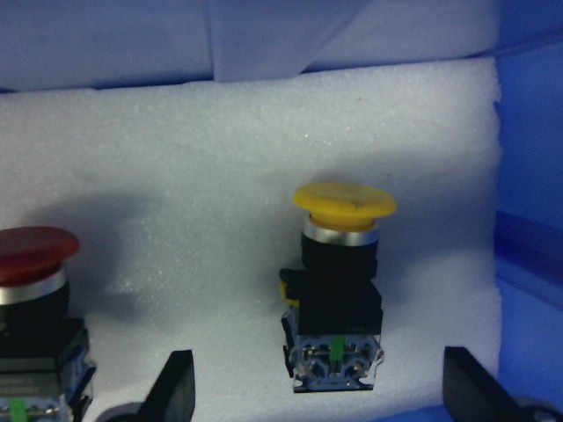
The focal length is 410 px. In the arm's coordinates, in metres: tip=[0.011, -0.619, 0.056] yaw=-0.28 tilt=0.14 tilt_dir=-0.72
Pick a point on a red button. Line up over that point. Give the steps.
Red button: at (33, 252)
Where the gripper would land: (315, 358)
Gap right in the picture ≈ -0.098 m
Gap up in the picture ≈ 0.049 m
Picture right, in the arm's axes = (cos(yaw), sin(yaw)) = (cos(-0.28), sin(-0.28)) = (0.961, -0.276)
Picture up, in the arm's axes = (-sin(yaw), cos(yaw)) = (0.276, 0.961)
Move = gap right · picture right + gap up · picture up = -0.098 · (0.961, -0.276) + 0.049 · (0.276, 0.961) = (-0.081, 0.074) m
New position = tip + move = (0.011, -0.619) + (-0.081, 0.074) = (-0.070, -0.545) m
Distance to move = √((-0.081)² + 0.074²) = 0.110 m
Lined up before moving (within 0.02 m)? 0.110 ≥ 0.02, so no
